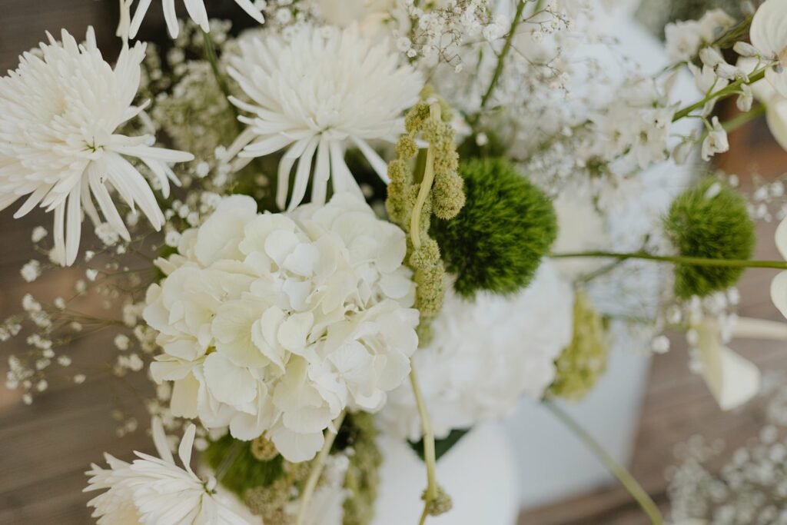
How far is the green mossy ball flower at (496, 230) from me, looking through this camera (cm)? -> Approximately 51.7 centimeters
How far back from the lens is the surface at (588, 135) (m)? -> Approximately 0.591 meters
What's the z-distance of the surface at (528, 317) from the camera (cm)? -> Approximately 59.2 centimeters
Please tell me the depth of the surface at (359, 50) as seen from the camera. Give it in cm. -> Approximately 49.7 centimeters
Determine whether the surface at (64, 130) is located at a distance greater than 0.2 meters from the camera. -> Yes
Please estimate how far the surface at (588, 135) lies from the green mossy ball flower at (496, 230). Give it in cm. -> Approximately 11.7 centimeters
